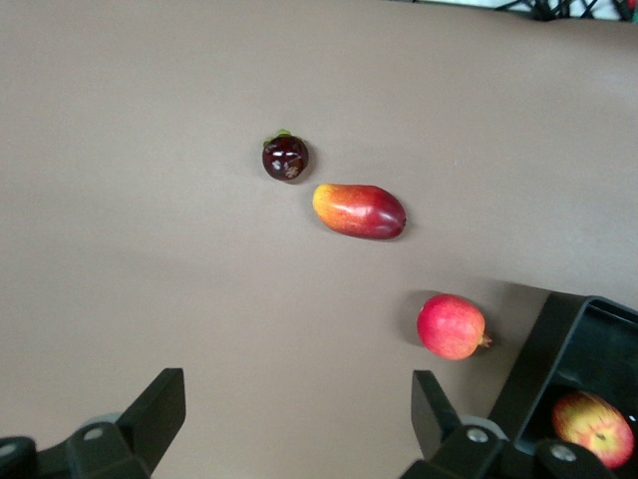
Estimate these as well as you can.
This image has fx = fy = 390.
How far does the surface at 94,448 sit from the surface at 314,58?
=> 52.9 cm
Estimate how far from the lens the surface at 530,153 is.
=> 48.6 cm
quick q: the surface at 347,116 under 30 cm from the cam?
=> Nope
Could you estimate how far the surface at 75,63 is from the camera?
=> 58.8 cm
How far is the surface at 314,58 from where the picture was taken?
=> 52.7 cm
